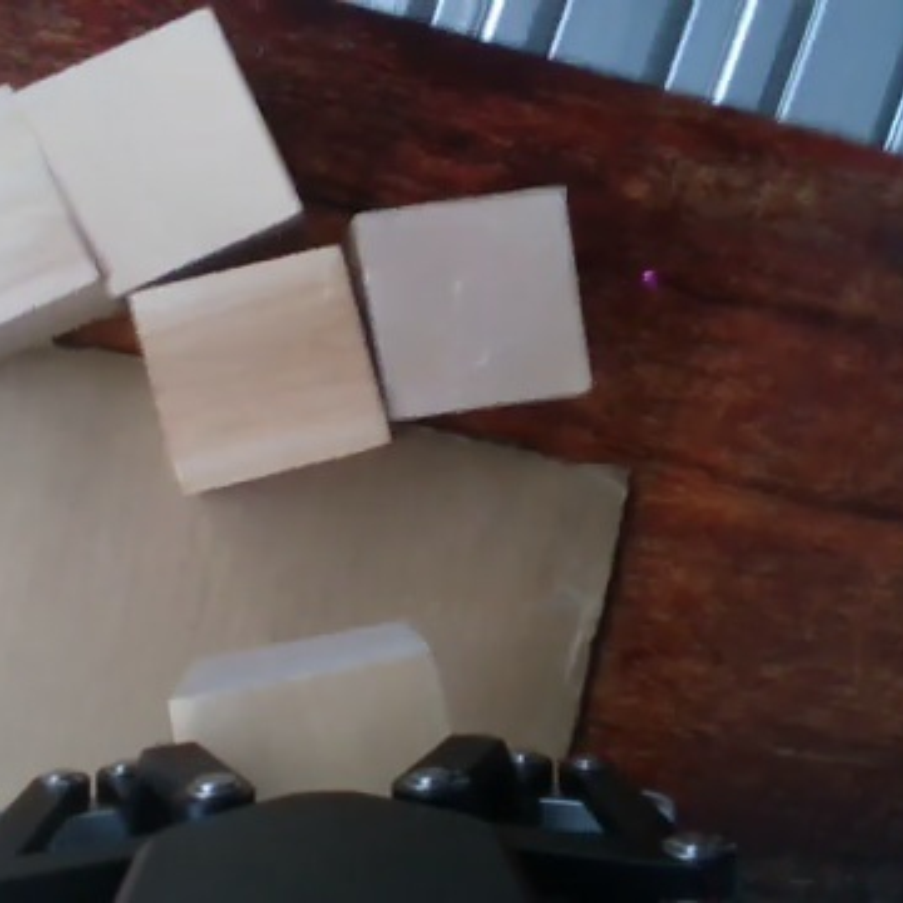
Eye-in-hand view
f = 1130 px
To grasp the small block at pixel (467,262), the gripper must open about 60 mm.
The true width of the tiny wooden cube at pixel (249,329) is 60 mm.
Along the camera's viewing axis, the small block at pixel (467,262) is 319 mm out.
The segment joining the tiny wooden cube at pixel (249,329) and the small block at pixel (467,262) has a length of 64 mm.
